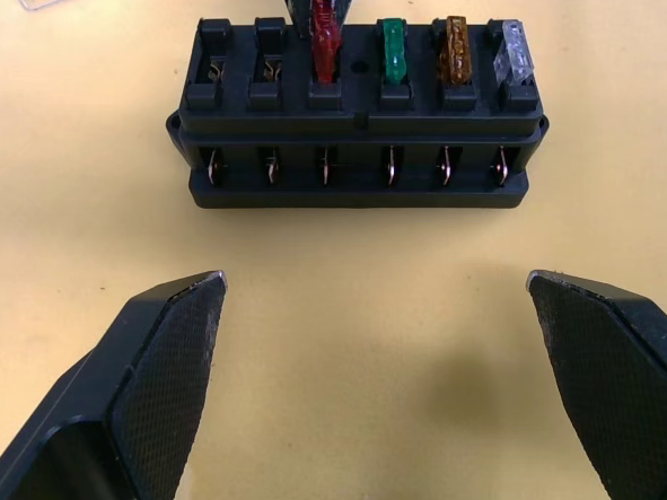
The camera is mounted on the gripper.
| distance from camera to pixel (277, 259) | 121 millimetres |
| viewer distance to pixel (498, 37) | 113 millimetres |
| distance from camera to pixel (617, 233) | 122 millimetres |
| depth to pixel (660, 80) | 147 millimetres |
